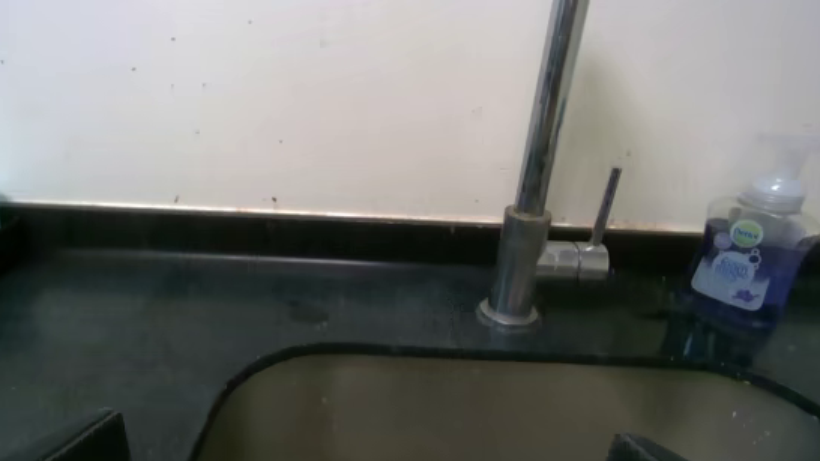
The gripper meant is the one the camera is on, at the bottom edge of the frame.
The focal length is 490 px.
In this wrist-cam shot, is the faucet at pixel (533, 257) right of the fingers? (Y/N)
Y
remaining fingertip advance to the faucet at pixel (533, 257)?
Looking down the gripper's axis, the fingertips are behind the faucet at pixel (533, 257) by 29.6 centimetres.
